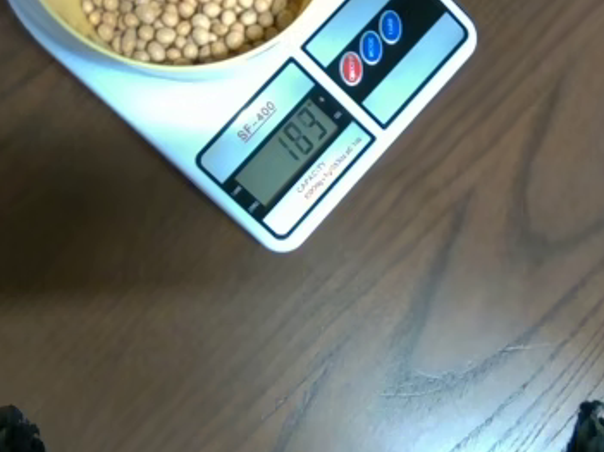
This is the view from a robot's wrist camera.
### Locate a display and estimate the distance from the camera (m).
307,131, 0.263 m

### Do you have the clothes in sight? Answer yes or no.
No.

